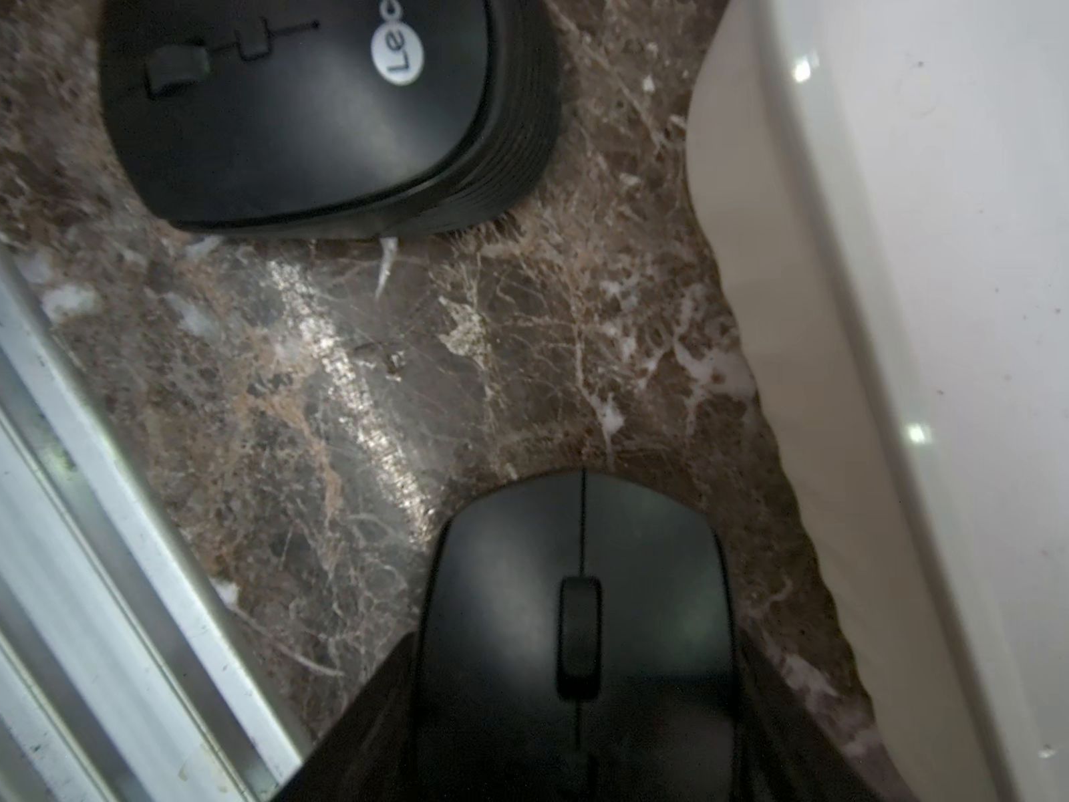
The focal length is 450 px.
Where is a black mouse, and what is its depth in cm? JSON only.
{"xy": [302, 118], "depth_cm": 8.7}
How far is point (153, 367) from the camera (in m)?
0.114
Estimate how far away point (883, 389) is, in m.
0.059
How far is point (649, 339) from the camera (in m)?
0.123
